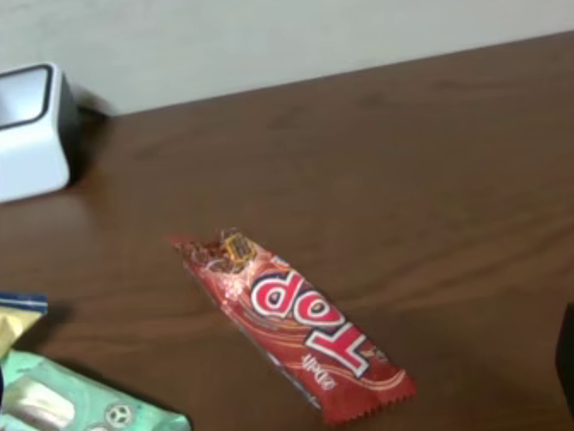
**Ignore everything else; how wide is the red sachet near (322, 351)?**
1.7 inches

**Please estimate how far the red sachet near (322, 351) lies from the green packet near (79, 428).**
4.7 inches

